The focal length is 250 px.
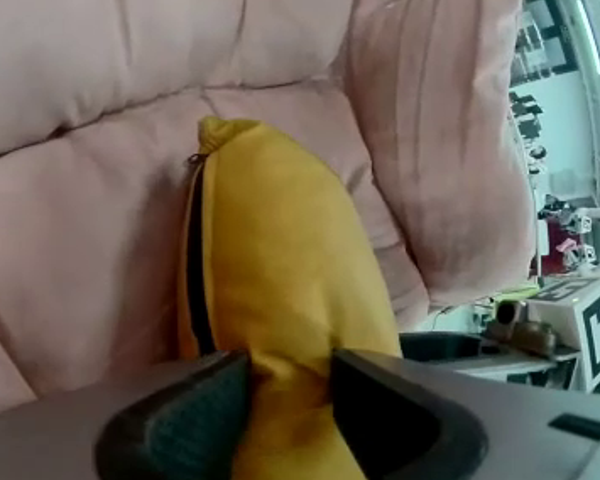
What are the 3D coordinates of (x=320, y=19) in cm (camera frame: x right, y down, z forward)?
(2.0, -20.0, 18.6)

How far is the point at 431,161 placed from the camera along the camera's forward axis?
249 millimetres

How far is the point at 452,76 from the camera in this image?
0.669 feet

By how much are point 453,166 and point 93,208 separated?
31.4 cm

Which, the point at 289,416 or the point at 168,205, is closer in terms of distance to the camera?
the point at 289,416

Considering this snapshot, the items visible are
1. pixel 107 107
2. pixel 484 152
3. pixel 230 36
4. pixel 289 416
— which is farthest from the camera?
pixel 484 152

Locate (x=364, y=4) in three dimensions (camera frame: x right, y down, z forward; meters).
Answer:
(0.068, -0.240, 0.198)

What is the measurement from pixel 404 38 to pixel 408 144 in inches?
4.44

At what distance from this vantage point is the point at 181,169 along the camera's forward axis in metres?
0.169

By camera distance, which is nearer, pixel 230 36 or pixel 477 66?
pixel 230 36

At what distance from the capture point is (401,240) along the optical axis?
1.031 ft

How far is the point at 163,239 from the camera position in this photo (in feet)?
0.494

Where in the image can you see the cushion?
(274, 269)

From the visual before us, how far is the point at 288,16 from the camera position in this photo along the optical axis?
0.561 ft

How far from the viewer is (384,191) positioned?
29.8cm

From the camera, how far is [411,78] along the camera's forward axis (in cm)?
22.0

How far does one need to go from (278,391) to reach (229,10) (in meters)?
0.243

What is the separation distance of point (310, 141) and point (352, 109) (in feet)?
0.228
